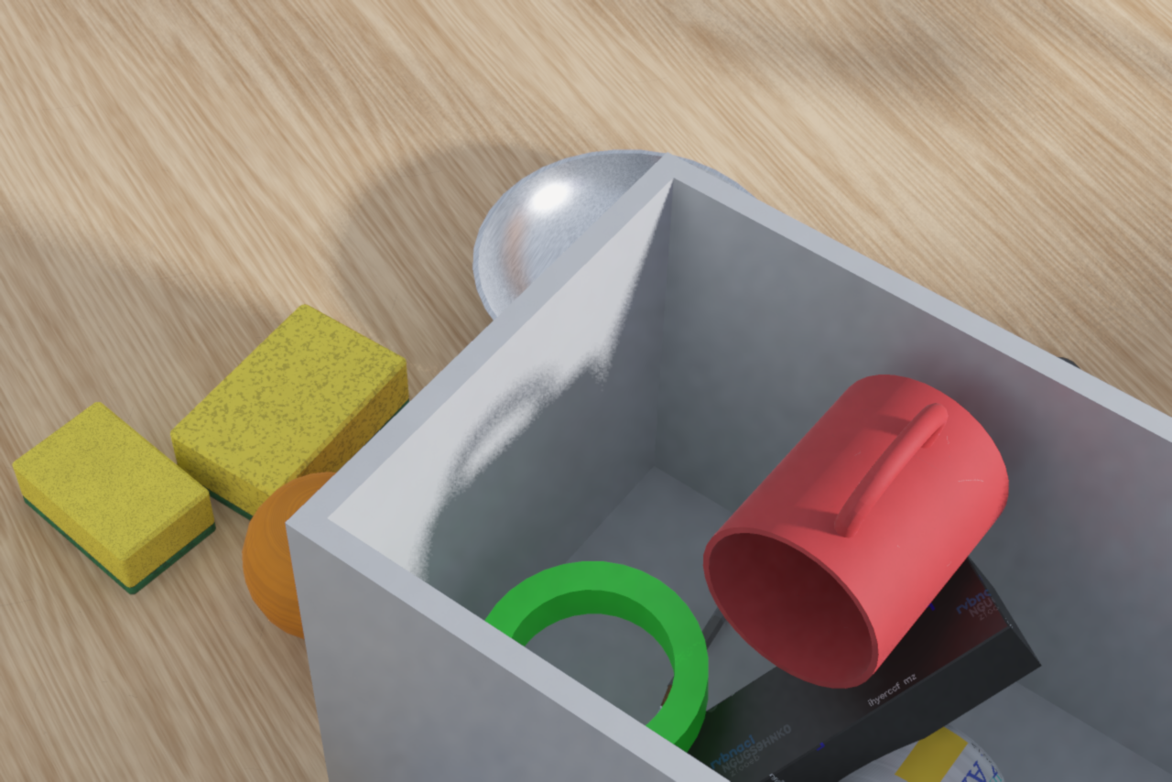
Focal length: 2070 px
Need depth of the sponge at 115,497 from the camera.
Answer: Around 104.7 cm
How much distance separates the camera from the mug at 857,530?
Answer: Around 82.1 cm
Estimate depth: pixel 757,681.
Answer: Around 92.3 cm
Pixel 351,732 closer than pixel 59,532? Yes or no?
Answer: Yes
